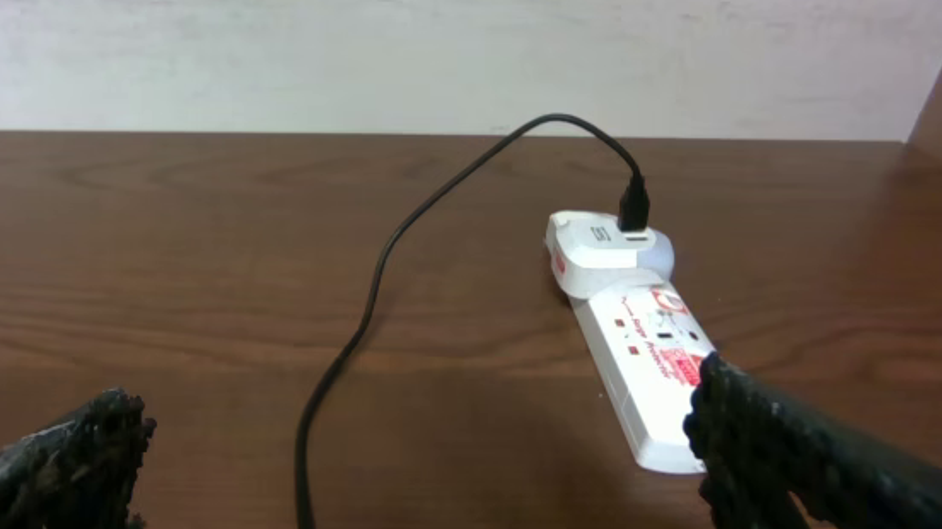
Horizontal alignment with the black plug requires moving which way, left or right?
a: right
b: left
a
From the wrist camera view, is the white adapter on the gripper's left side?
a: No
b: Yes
a
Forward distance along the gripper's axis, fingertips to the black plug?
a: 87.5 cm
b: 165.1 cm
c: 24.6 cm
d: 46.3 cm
c
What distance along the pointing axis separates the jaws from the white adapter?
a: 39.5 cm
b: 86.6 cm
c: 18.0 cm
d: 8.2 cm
c
